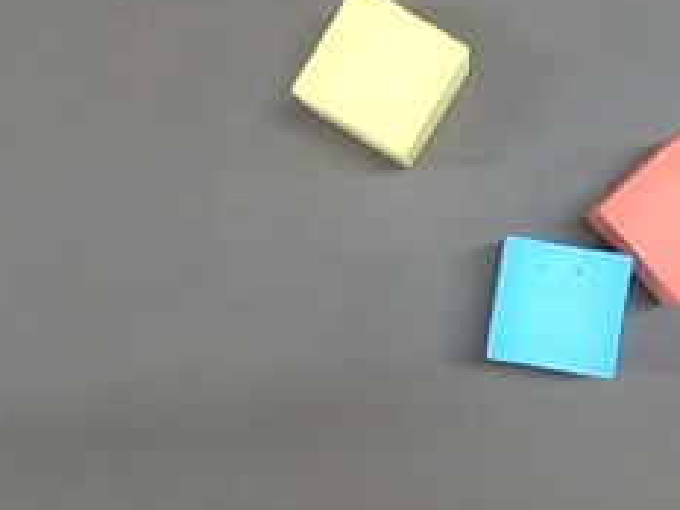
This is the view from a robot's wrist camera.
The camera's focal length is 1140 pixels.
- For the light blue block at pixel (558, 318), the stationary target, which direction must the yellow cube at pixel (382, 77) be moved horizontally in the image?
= right
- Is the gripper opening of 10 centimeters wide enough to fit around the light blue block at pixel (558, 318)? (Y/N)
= Y.
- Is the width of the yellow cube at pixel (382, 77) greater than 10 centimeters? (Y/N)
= N.
